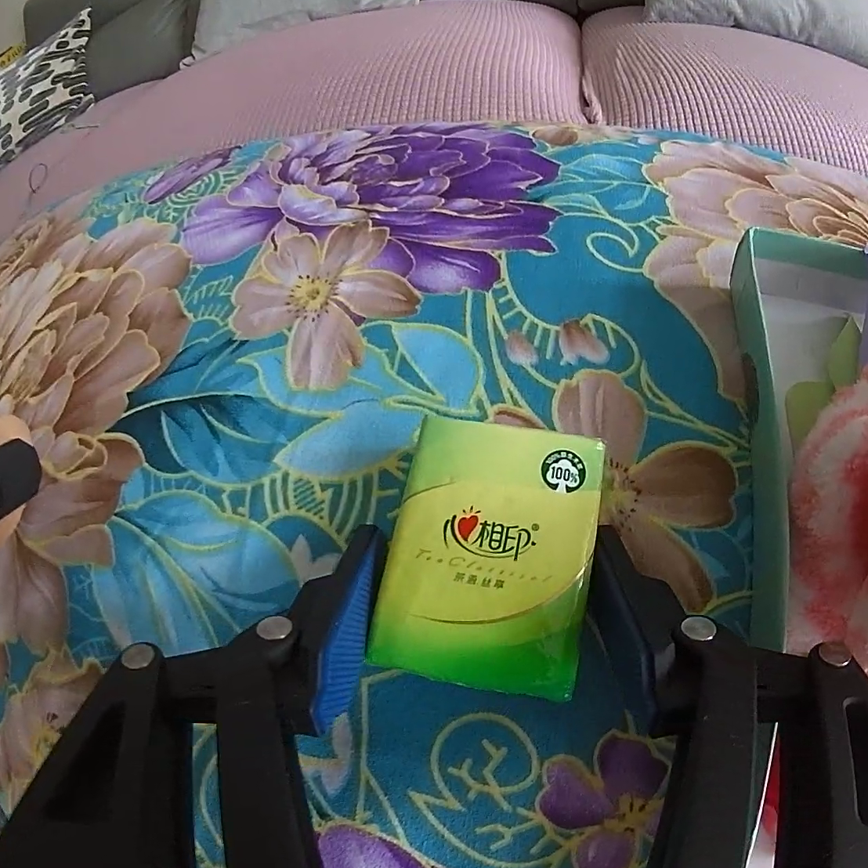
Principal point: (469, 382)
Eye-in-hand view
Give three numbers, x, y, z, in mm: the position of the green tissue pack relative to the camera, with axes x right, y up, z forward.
(3, -32, 101)
